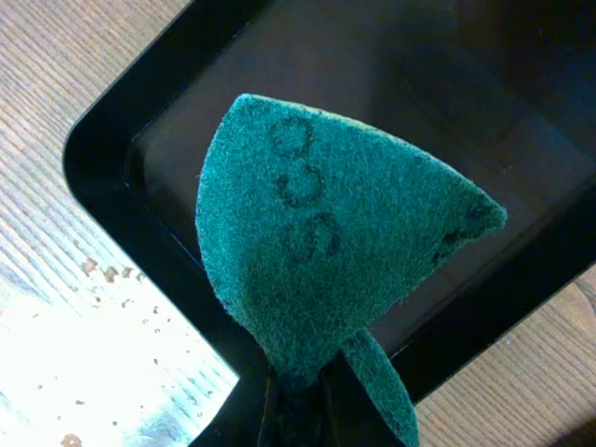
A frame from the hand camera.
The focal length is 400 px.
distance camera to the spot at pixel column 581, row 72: 19 cm
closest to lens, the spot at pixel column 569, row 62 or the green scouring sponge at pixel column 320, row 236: the green scouring sponge at pixel column 320, row 236
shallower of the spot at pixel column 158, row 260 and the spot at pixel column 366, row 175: the spot at pixel column 366, row 175
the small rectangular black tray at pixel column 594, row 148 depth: 19 cm
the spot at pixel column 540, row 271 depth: 18 cm
